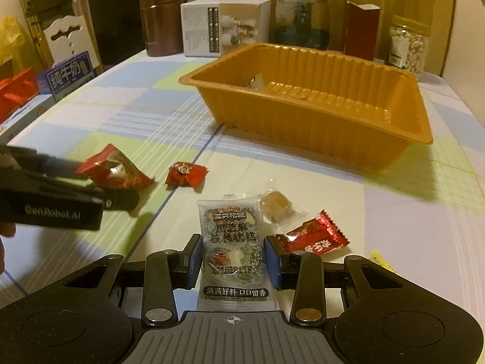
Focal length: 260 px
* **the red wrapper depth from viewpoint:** 17.2 centimeters
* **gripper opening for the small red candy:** 2.4 centimeters
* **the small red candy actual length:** 3.7 centimeters
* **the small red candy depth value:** 23.7 centimeters
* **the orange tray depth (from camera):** 24.8 centimeters
